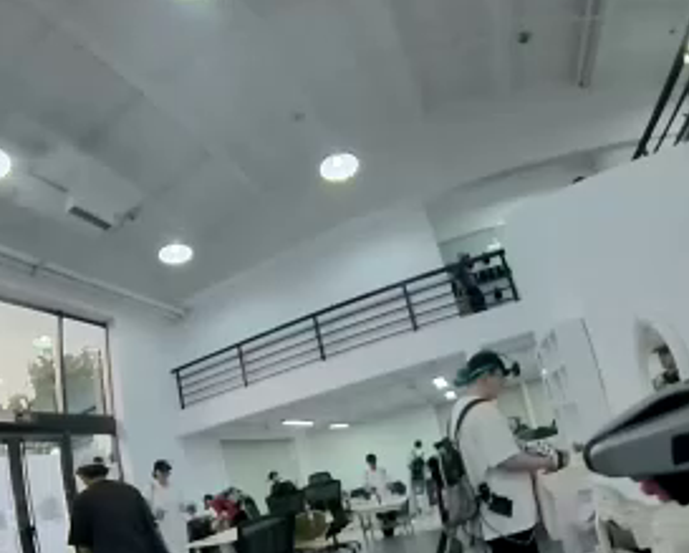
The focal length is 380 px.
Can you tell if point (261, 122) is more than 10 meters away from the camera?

Nope

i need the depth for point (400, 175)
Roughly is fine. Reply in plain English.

Measured from the camera, point (400, 175) is 6.4 meters away.

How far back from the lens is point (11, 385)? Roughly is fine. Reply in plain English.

The image puts point (11, 385) at a depth of 4.2 meters.

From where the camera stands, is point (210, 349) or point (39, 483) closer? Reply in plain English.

In this photo, of point (210, 349) and point (39, 483), the one closer to the camera is point (39, 483).

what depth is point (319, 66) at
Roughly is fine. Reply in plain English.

The distance between the lens and point (319, 66) is 4.9 meters.

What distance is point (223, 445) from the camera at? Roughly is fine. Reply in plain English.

Point (223, 445) lies at roughly 7.3 meters from the camera.

